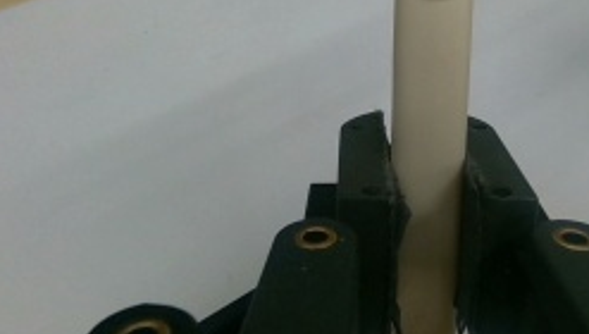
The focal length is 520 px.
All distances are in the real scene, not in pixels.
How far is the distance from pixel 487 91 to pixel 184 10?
7.15 inches

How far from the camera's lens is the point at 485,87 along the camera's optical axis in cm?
24.3

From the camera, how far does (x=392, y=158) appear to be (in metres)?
0.09

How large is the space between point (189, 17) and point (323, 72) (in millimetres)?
94

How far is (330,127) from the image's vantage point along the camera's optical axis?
24.2 cm

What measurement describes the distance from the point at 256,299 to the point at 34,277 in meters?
0.18

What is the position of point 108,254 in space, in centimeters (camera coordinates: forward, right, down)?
(22.0, -7.2, 3.4)

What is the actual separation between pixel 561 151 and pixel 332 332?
196 millimetres

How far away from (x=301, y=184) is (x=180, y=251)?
0.180 feet

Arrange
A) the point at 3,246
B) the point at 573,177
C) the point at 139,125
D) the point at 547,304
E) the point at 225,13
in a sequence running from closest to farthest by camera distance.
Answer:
the point at 547,304, the point at 573,177, the point at 3,246, the point at 139,125, the point at 225,13

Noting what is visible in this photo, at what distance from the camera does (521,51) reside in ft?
0.83

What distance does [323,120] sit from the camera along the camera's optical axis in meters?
0.24

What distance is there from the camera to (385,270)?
0.08m

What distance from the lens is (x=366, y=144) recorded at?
3.75 inches

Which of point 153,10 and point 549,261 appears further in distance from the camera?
point 153,10

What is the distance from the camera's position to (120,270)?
0.21 metres

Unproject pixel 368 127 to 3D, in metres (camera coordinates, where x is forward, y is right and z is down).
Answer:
(0.106, 0.015, -0.008)

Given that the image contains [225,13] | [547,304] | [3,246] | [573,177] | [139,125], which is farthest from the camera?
[225,13]

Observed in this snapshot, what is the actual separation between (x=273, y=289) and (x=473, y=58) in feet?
0.74

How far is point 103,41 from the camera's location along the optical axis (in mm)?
302

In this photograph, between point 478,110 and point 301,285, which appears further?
point 478,110

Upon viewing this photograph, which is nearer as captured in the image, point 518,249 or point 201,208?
point 518,249

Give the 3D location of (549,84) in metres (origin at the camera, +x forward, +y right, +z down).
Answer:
(0.238, 0.125, -0.040)
